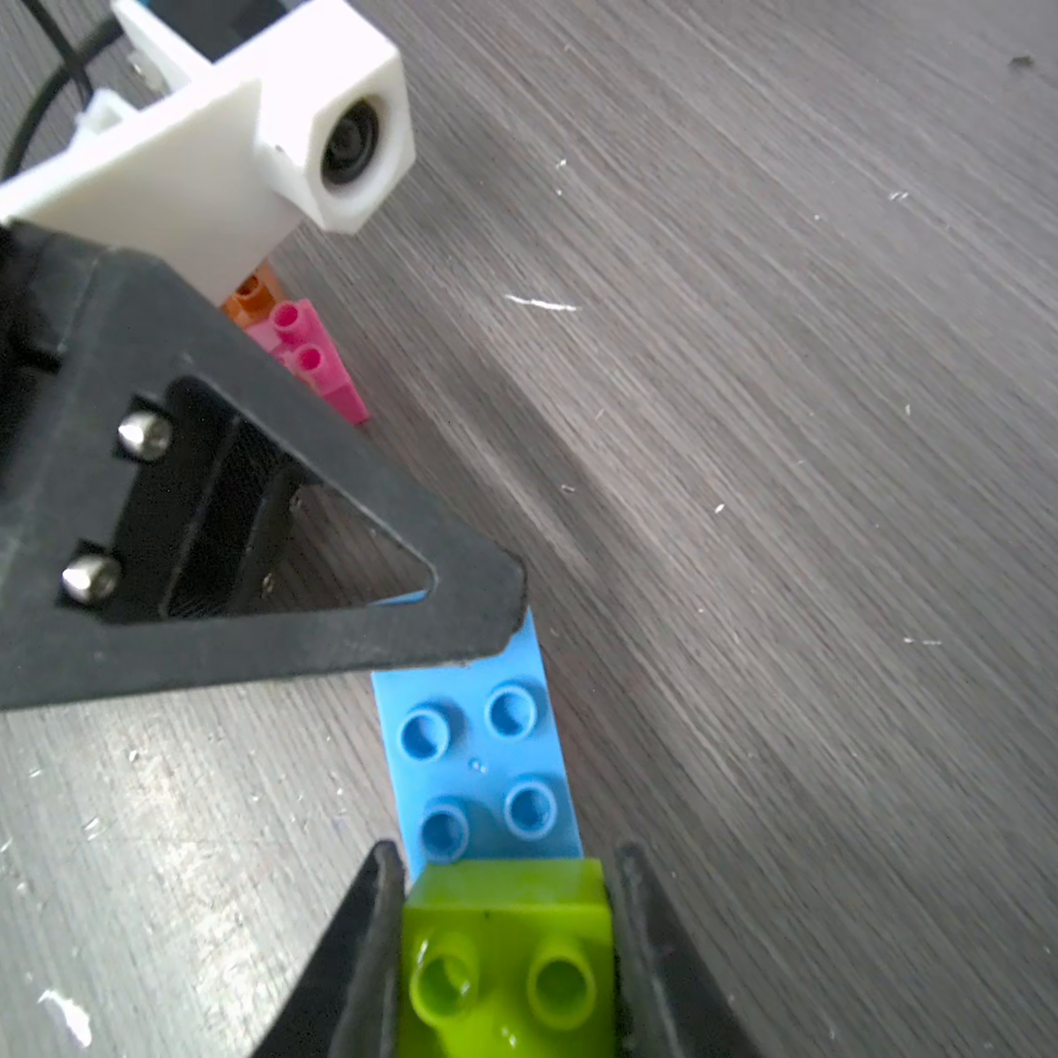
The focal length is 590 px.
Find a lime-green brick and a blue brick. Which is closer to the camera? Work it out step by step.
Lime-green brick: pixel (506, 986), depth ~ 8.2 cm
Blue brick: pixel (465, 718), depth ~ 10.8 cm
Depths: 8.2 < 10.8
Closer: lime-green brick
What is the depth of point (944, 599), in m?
0.152
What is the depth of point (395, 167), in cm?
13.6
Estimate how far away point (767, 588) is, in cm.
15.6
